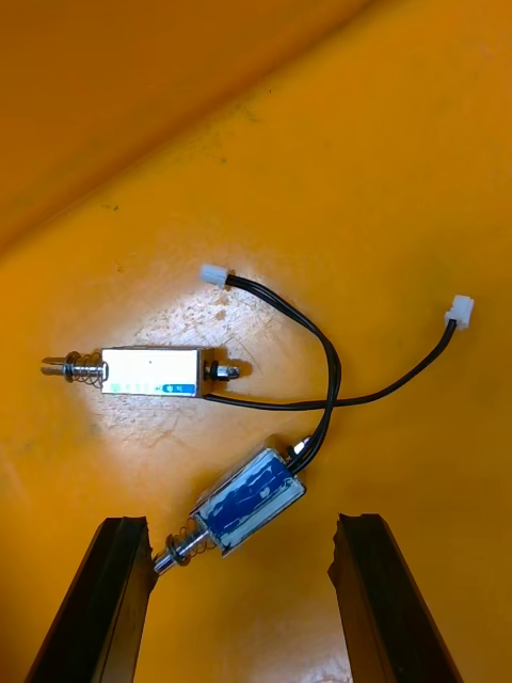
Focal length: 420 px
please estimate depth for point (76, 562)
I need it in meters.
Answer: It's roughly 0.136 meters from the lens.
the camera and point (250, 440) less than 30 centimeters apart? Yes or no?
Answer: yes
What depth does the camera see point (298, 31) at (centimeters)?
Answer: It's about 12.0 centimeters away.
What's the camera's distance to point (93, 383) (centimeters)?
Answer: Looks like 13.5 centimeters.
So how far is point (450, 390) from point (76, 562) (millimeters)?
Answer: About 129 millimeters apart.
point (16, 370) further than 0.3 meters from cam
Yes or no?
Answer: no
